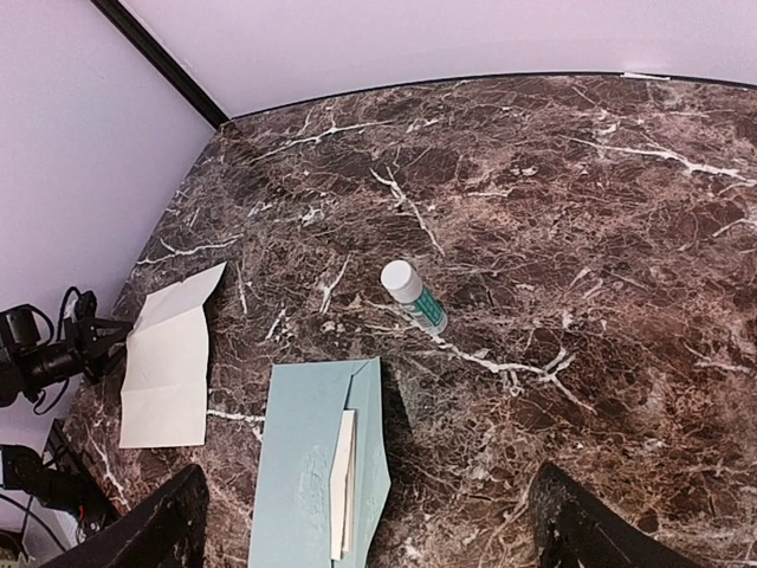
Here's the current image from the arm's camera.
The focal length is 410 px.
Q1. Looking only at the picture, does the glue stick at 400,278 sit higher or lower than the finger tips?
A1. Higher.

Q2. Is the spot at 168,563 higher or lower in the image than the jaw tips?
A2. Lower.

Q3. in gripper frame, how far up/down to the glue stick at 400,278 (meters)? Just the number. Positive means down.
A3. 0.029

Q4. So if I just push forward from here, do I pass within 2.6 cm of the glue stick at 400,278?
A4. Nope.

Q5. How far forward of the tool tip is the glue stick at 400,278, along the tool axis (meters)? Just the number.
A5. 0.192

